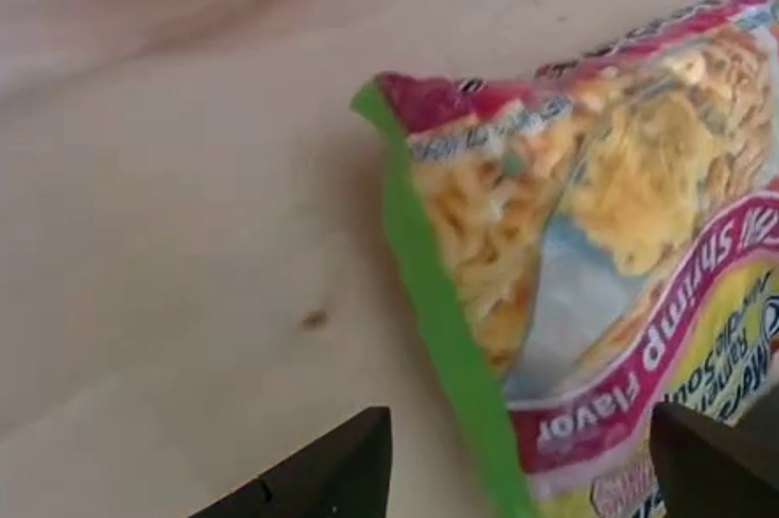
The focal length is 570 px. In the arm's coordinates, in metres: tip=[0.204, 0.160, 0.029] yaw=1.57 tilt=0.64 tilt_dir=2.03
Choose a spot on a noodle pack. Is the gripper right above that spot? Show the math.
Noodle pack: pixel (628, 318)
Going straight down, the gripper lands at: (517, 422)
Error right in the image ~ 0.018 m
Error up in the image ~ 0.020 m
Image right, in the arm's axes = (cos(yaw), sin(yaw)) = (cos(1.57), sin(1.57)) = (0.001, 1.000)
Image up, in the arm's axes = (-sin(yaw), cos(yaw)) = (-1.000, 0.001)
Move = error right * image right + error up * image up = 0.018 * (0.001, 1.000) + 0.020 * (-1.000, 0.001) = (-0.020, 0.018) m
Goal = tip + move = (0.204, 0.160) + (-0.020, 0.018) = (0.184, 0.178) m
Distance to move = sqrt((-0.020)**2 + 0.018**2) = 0.027 m
Lined up (within 0.02 m)? 0.027 >= 0.02, so no
